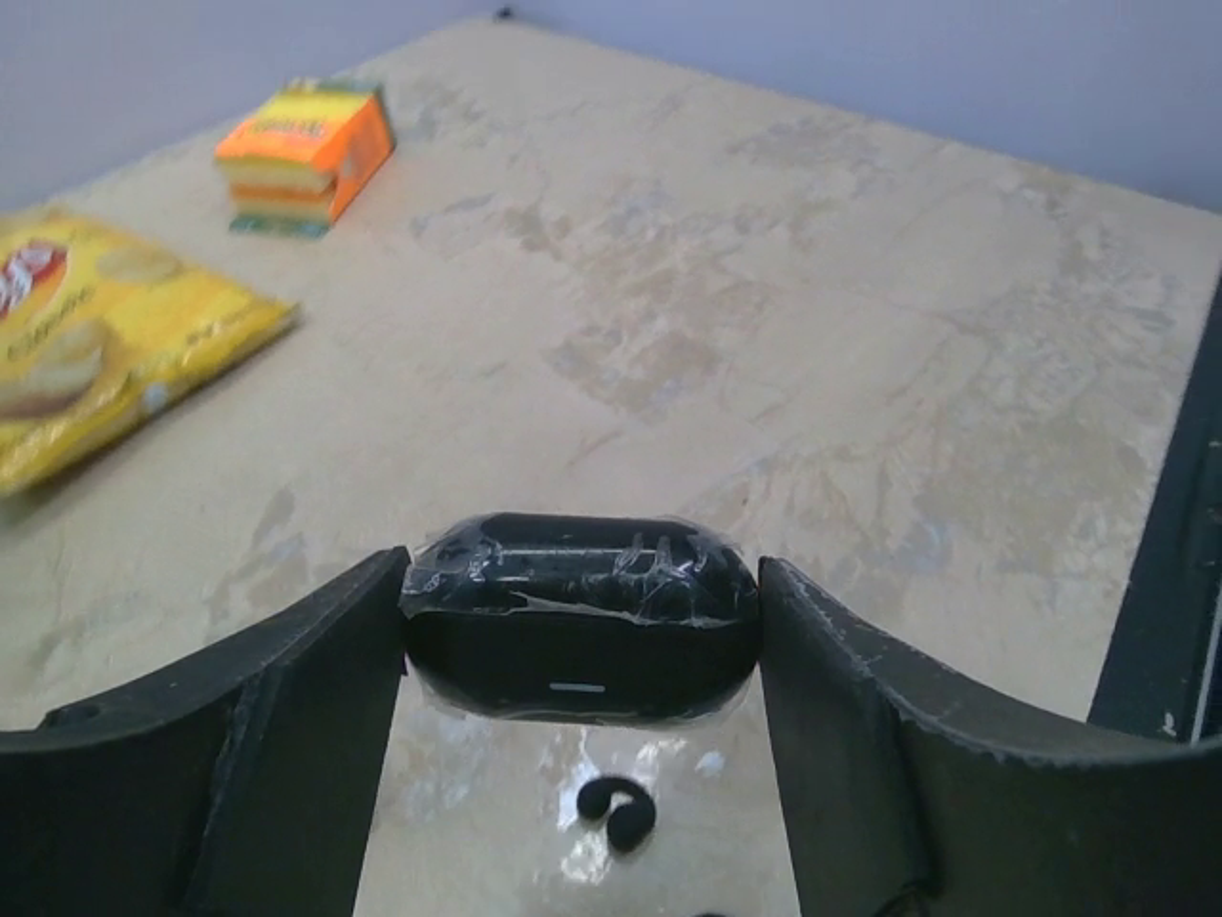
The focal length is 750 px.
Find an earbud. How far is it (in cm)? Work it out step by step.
Location: (634, 820)
Edges: (590, 781), (646, 836)
Size in the image = sqrt((646 - 590)^2 + (836 - 781)^2) = 78 px
Actual size: about 2.6 cm
Depth = focal length * actual size / size in the image = 750 * 2.6 / 78 = 25.0 cm
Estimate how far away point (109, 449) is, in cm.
36.7
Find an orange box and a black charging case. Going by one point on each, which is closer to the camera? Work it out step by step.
Orange box: pixel (312, 148), depth: about 47.6 cm
Black charging case: pixel (566, 619), depth: about 12.6 cm
Comparison: 12.6 < 47.6
Closer: black charging case
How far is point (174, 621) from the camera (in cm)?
30.4
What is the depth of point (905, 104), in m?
0.622
